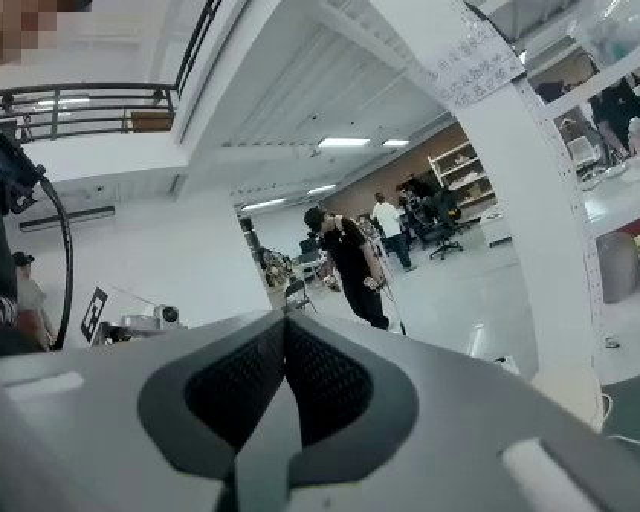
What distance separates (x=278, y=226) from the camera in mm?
5085

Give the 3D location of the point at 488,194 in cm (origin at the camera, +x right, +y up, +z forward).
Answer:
(371.7, 115.6, 445.2)

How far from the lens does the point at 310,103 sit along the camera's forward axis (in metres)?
2.479

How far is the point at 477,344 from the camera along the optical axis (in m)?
2.004

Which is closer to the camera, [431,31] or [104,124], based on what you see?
[431,31]

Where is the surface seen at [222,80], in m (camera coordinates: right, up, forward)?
(-0.746, 1.346, 1.349)

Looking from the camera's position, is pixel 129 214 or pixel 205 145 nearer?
pixel 205 145

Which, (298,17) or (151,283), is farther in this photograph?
(151,283)

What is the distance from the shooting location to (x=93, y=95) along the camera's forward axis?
1631mm

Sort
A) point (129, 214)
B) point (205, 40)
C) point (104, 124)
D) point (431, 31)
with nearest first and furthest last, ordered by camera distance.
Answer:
point (431, 31), point (205, 40), point (104, 124), point (129, 214)

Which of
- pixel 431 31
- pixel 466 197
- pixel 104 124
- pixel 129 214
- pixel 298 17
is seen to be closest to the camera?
pixel 431 31

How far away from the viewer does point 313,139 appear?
356.7 cm

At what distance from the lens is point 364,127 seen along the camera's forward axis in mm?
3857

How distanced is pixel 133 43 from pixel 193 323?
154.02 inches

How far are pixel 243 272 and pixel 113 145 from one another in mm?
2681

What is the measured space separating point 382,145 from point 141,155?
4.471m

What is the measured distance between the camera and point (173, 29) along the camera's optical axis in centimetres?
157.3

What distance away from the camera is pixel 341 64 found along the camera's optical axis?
195.1cm

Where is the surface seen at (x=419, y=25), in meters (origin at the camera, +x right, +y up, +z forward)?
(0.404, 0.807, 0.559)

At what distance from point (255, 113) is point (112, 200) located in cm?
249.8

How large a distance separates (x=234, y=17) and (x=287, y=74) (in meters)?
0.899

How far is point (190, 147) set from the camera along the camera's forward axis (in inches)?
80.90

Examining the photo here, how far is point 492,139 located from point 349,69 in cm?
226.4
